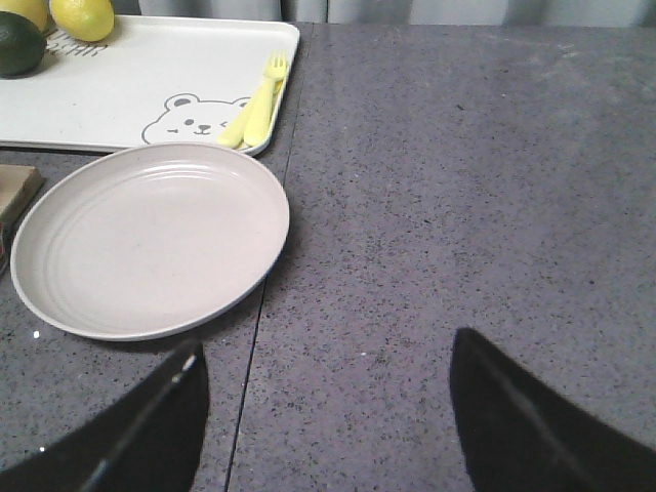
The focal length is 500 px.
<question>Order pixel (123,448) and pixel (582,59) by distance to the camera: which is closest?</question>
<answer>pixel (123,448)</answer>
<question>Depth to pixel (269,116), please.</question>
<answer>50.2 centimeters</answer>
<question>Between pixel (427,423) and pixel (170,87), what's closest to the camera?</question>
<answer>pixel (427,423)</answer>
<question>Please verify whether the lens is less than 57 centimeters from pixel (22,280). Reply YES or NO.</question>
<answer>YES</answer>
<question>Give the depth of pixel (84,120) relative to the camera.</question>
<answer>51.5 centimeters</answer>
